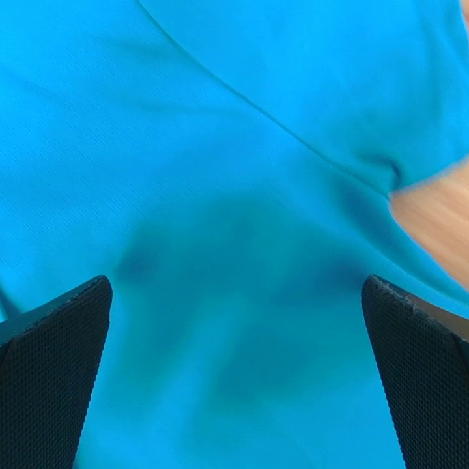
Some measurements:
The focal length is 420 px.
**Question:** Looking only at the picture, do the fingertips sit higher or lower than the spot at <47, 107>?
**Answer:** Lower.

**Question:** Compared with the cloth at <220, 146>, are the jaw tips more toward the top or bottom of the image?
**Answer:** Bottom.

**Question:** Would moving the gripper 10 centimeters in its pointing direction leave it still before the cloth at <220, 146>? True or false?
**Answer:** False.

